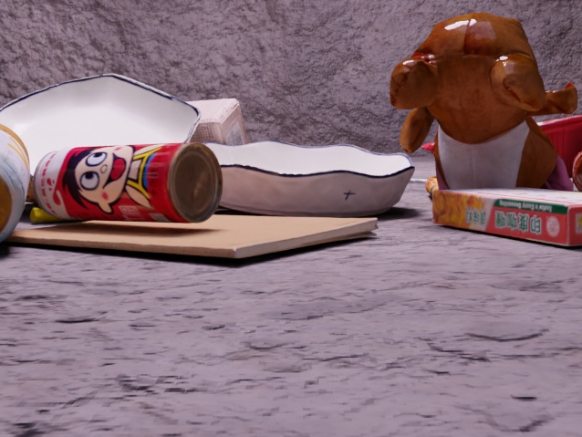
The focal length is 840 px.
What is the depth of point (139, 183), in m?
0.55
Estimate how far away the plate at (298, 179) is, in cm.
75.4
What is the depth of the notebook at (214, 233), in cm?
55.6
